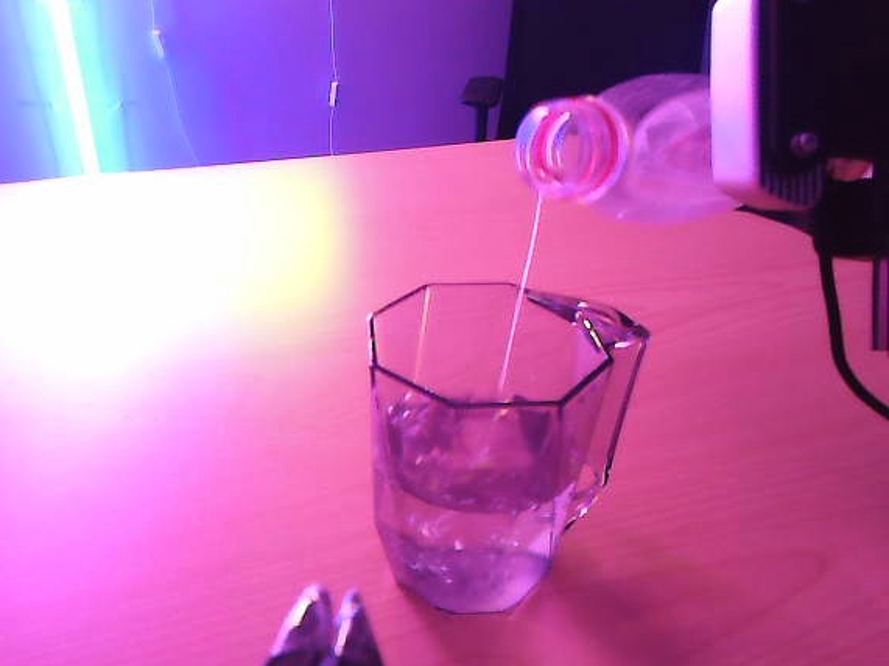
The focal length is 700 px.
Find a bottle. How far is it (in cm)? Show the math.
Pixel: (625, 151)
Opposite edges: (530, 182), (708, 138)
Apparent span = sqrt((708 - 530)**2 + (182 - 138)**2) = 183 px
Real span ~ 6.0 cm
Depth = focal length * real span / apparent span = 700 * 6.0 / 183 = 23.0 cm
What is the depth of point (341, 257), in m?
0.52
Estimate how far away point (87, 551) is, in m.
0.28
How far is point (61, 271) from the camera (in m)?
0.49
